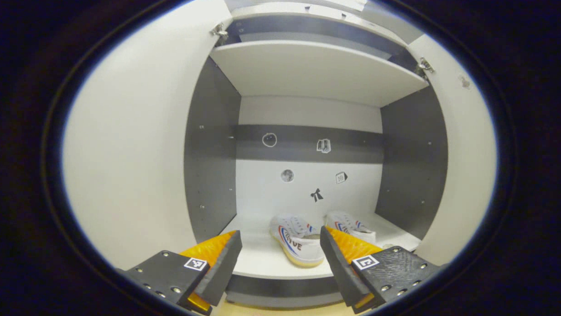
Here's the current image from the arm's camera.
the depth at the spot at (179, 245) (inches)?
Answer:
5.0 in.
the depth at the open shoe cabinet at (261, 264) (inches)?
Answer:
7.7 in.
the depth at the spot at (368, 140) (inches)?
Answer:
16.8 in.
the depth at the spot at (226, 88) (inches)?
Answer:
12.5 in.
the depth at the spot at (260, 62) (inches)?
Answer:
10.3 in.
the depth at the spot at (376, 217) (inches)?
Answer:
14.6 in.
